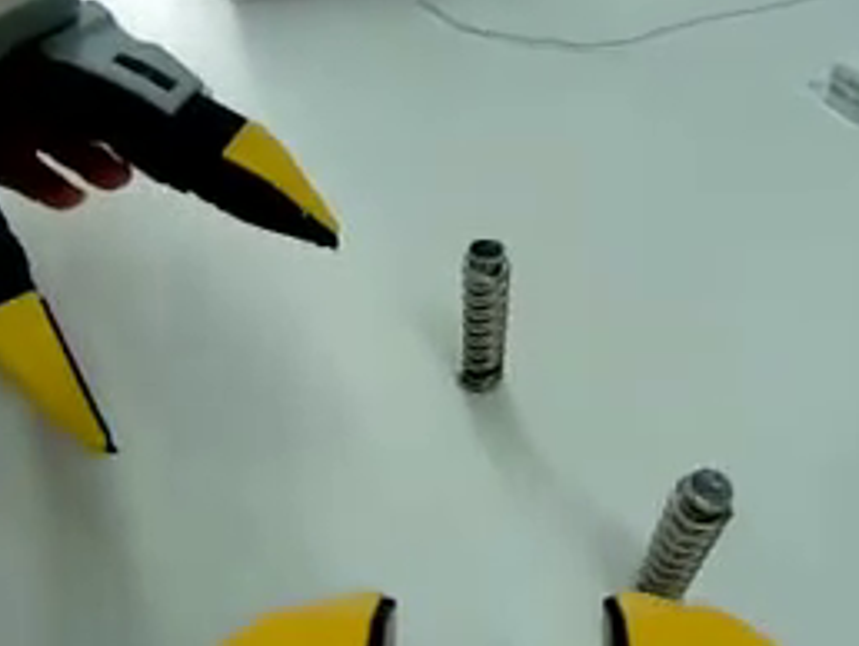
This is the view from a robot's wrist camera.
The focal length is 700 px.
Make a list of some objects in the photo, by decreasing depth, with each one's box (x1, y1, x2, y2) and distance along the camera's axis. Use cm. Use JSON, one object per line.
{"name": "metal spring", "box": [459, 240, 509, 393], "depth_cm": 21.3}
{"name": "metal spring", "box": [636, 466, 732, 599], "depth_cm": 14.9}

